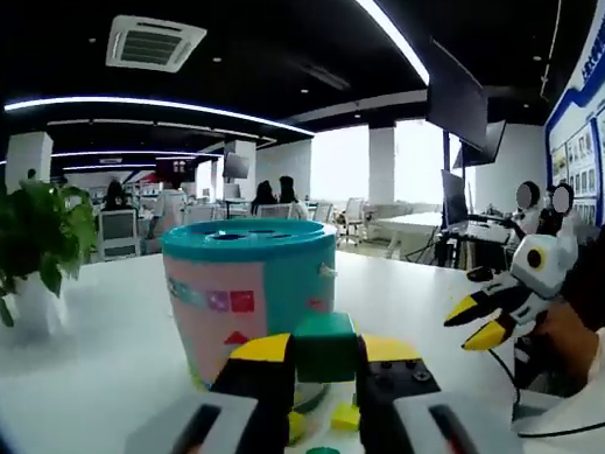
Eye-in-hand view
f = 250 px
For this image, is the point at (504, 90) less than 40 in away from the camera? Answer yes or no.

No

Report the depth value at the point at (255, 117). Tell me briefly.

The camera sees the point at (255, 117) at a depth of 4630 mm.

